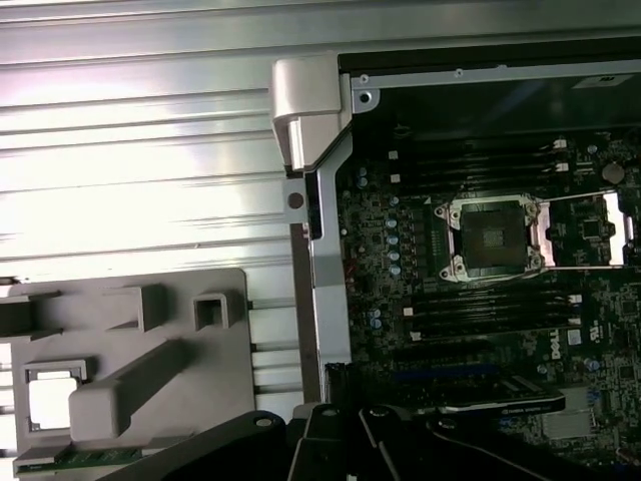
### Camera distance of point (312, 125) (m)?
0.205 m from the camera.

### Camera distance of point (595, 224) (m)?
0.355 m from the camera.

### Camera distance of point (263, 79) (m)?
0.369 m from the camera.

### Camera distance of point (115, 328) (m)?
0.338 m from the camera.

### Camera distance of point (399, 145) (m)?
0.346 m from the camera.

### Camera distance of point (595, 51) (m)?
0.206 m from the camera.

